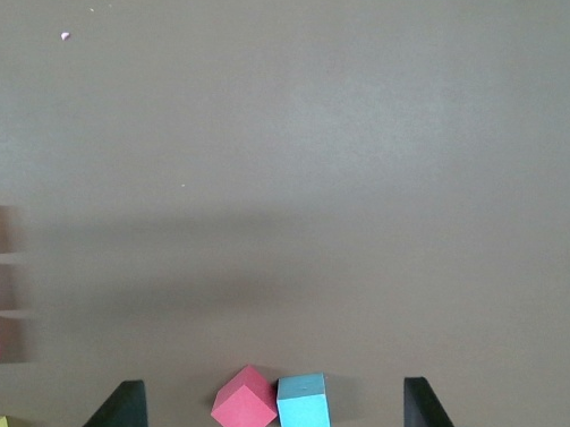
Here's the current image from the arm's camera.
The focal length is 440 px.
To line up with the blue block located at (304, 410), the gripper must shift right.
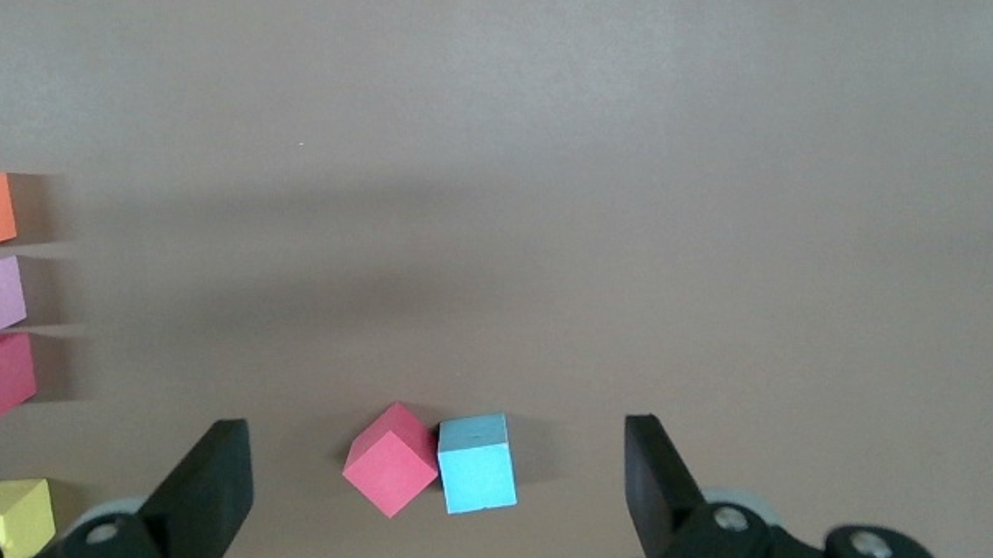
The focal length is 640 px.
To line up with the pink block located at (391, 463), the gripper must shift left.
